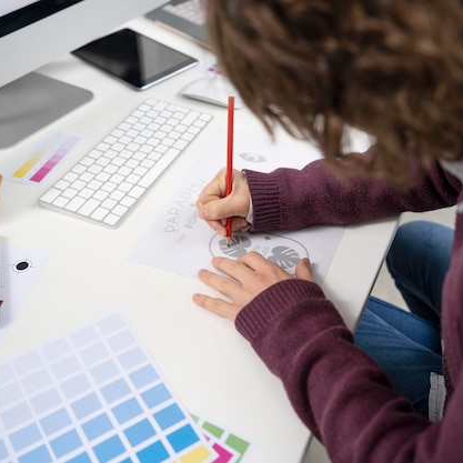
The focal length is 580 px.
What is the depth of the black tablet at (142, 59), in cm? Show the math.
Opposite edges: (72, 52), (197, 62)
Physical size: about 21.6 cm
Size in the image = sqrt((197 - 72)^2 + (62 - 52)^2) = 125 px
Depth = focal length * physical size / size in the image = 580 * 21.6 / 125 = 100.2 cm
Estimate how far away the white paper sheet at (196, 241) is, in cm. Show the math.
Opposite edges: (141, 237), (342, 235)
Physical size: about 23.7 cm
Size in the image = sqrt((342 - 141)^2 + (237 - 235)^2) = 201 px
Depth = focal length * physical size / size in the image = 580 * 23.7 / 201 = 68.4 cm
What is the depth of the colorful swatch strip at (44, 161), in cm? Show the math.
Opposite edges: (67, 133), (21, 182)
Physical size: about 9.4 cm
Size in the image = sqrt((67 - 21)^2 + (182 - 133)^2) = 67 px
Depth = focal length * physical size / size in the image = 580 * 9.4 / 67 = 81.4 cm
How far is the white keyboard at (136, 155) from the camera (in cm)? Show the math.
Opposite edges: (40, 204), (212, 116)
Physical size: about 26.0 cm
Size in the image = sqrt((212 - 40)^2 + (204 - 116)^2) = 193 px
Depth = focal length * physical size / size in the image = 580 * 26.0 / 193 = 78.1 cm
